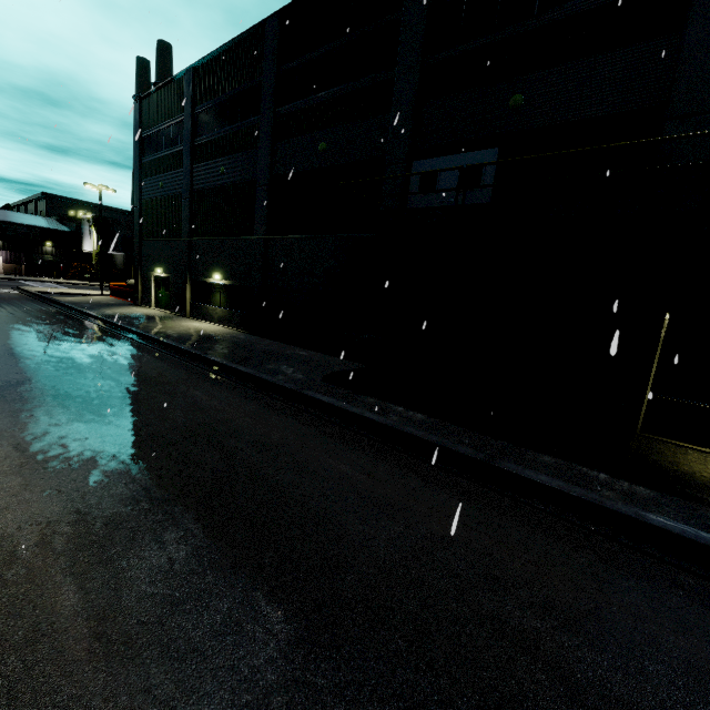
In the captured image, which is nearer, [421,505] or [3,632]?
[3,632]

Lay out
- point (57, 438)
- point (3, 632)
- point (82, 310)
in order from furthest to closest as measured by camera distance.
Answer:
point (82, 310)
point (57, 438)
point (3, 632)

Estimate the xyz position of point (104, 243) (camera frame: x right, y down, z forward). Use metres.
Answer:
(-38.43, -17.13, 54.53)

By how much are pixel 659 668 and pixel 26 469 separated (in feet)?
25.1

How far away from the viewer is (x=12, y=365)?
976cm

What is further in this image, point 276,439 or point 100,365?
point 100,365

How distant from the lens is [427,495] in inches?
216

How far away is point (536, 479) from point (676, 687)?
2907mm

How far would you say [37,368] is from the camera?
31.8ft

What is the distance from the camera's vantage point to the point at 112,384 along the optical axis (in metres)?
9.08

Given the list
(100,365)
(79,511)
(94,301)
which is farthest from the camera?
(94,301)

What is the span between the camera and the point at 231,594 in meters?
3.39

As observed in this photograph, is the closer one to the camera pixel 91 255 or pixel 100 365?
pixel 100 365

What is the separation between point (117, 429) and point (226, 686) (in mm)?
5349

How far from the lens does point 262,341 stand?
57.7ft

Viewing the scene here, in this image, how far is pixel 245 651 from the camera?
2881 millimetres

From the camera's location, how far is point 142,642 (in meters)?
2.86

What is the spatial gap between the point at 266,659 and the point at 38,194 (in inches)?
3917

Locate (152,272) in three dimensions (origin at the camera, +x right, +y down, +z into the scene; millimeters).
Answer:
(-15407, -6290, 27016)

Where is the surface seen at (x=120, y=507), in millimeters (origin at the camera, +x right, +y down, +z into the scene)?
(-2941, 1912, 4449)

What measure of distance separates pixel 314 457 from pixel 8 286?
144 ft

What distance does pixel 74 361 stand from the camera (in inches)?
428

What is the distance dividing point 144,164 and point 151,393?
25.8m
